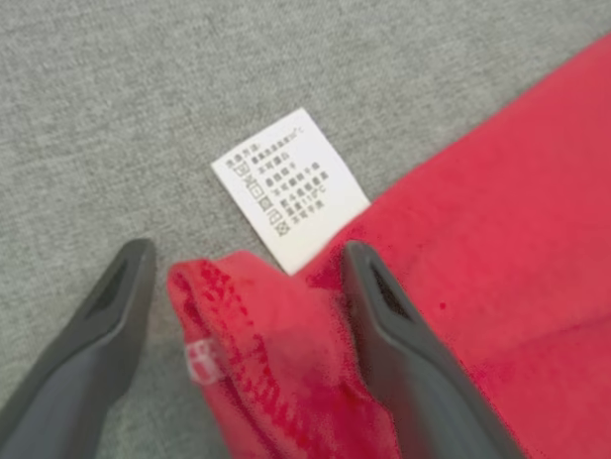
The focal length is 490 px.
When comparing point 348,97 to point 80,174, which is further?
point 348,97

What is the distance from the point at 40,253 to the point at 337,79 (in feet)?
0.262

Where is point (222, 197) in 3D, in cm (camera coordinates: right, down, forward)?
(-1.8, -0.7, 10.3)

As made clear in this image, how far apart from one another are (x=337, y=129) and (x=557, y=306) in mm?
61

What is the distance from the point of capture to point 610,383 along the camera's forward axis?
0.357 ft

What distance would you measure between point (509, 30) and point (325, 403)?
11.8 centimetres

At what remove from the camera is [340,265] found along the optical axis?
0.337 feet

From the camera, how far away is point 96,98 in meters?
0.103

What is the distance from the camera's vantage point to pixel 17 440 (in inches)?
2.28

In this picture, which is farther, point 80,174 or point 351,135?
point 351,135

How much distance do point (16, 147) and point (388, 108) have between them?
0.284 feet

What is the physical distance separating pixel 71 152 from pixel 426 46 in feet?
0.311

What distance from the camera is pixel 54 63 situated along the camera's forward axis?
10.3 centimetres

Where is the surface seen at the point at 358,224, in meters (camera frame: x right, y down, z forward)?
(0.011, -0.001, 0.107)

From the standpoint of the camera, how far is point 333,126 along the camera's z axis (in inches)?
4.59

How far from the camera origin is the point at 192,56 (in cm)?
11.3

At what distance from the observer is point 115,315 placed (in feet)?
0.250

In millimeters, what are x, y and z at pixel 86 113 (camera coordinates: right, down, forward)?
(-48, -26, 101)

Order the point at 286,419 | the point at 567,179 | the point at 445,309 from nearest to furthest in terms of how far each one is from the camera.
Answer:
the point at 286,419 → the point at 445,309 → the point at 567,179

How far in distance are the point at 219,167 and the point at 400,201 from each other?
0.041 meters

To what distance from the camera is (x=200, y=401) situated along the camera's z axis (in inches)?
3.44

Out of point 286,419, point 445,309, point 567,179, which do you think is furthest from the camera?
point 567,179
